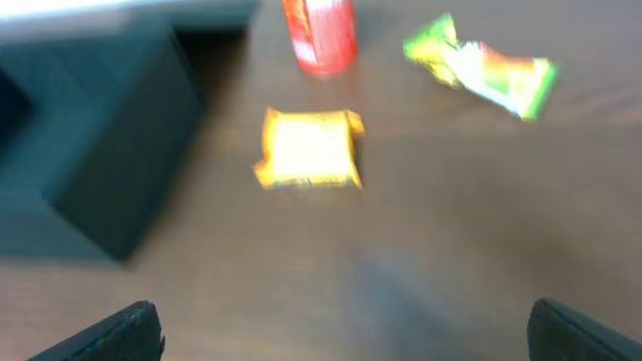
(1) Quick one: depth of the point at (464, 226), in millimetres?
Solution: 246 millimetres.
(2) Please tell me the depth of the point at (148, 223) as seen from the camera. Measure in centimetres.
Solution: 28.7 centimetres.
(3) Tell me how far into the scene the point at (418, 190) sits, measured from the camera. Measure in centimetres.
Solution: 27.1 centimetres.
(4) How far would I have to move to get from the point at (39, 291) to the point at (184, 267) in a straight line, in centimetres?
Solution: 10.3 centimetres.
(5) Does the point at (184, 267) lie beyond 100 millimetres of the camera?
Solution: Yes.
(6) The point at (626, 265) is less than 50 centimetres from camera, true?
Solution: Yes.
